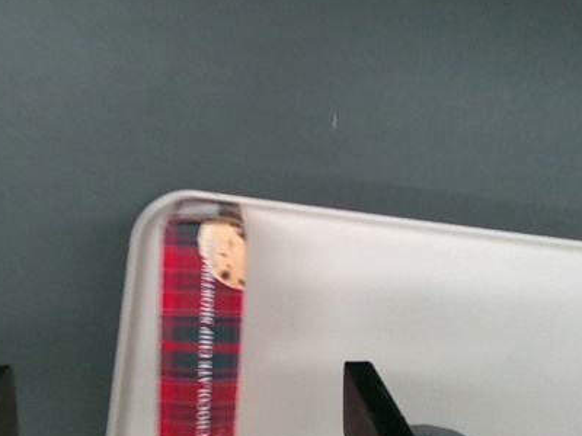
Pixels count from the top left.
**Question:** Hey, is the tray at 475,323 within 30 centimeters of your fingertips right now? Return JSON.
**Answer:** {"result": true}

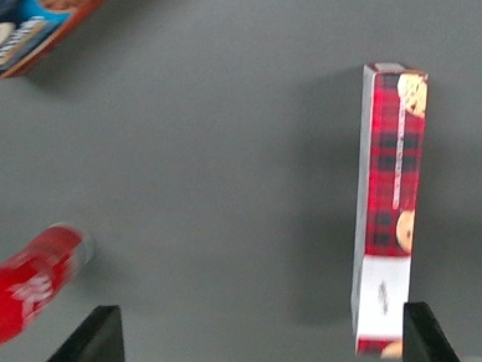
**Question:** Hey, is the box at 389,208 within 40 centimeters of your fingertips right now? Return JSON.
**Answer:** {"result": true}

